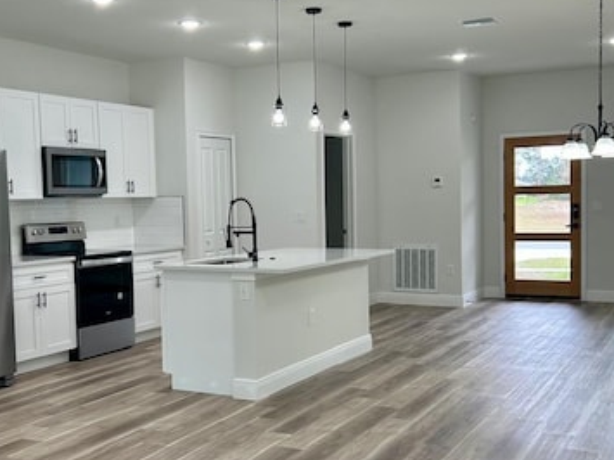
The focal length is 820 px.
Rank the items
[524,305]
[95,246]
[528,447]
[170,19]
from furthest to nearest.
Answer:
[524,305] → [95,246] → [170,19] → [528,447]

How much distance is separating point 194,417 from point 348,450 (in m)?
1.14

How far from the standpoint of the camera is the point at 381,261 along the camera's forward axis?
1021 cm

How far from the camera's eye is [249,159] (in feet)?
29.0

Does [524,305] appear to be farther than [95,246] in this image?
Yes

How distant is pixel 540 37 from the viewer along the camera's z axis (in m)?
7.71

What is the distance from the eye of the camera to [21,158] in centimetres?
664

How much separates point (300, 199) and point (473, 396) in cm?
366

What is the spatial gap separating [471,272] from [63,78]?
17.6 feet

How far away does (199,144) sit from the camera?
8.25 m

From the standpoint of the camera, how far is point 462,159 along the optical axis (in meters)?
9.71

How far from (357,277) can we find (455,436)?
2.47 meters

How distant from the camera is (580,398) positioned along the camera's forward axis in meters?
5.42

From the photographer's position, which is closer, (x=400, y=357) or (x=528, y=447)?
(x=528, y=447)

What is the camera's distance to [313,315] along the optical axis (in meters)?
6.19

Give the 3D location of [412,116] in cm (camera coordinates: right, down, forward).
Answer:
(127, -136, 991)

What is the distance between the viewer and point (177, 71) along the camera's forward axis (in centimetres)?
803

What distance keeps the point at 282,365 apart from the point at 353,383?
55 centimetres

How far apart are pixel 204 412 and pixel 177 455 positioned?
0.86m

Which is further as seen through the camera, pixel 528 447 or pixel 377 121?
pixel 377 121

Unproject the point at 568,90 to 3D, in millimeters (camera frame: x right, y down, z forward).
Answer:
(3120, -1665, 9941)

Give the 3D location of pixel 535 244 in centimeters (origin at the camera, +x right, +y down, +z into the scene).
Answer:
(284, 19, 1029)

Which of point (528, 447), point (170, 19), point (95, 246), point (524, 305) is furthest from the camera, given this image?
point (524, 305)
